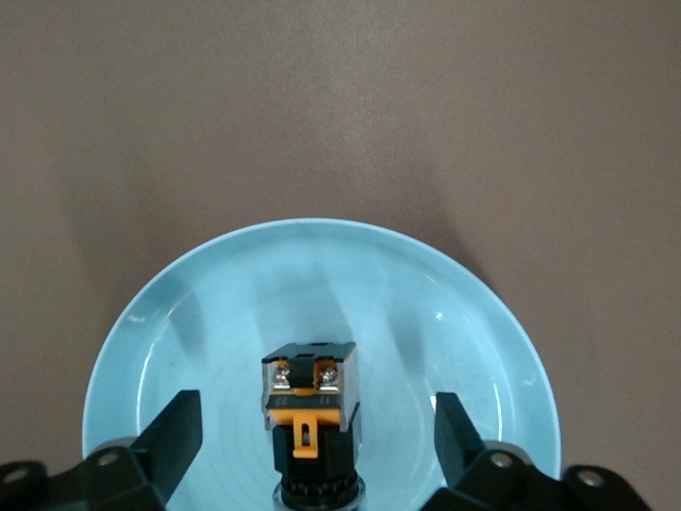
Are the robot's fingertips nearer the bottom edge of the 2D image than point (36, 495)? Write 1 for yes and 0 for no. 0
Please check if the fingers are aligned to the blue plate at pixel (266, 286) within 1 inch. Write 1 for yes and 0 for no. 0
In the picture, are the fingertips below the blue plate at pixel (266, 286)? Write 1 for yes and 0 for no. 1
